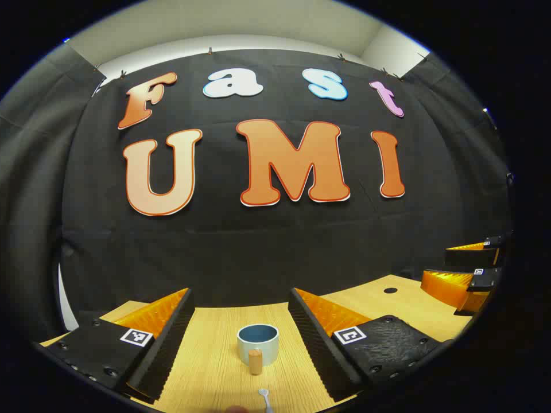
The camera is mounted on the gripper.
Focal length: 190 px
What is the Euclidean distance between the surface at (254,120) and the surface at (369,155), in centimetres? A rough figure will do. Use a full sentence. The surface at (254,120) and the surface at (369,155) are 42cm apart.
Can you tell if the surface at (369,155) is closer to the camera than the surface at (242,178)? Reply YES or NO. NO
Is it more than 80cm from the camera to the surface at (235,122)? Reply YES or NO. NO
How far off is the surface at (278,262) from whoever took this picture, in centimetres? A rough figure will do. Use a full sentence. The estimated depth of the surface at (278,262) from the camera is 50cm.
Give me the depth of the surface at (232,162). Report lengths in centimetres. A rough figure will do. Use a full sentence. From the viewpoint of this photo, the surface at (232,162) is 48cm away.
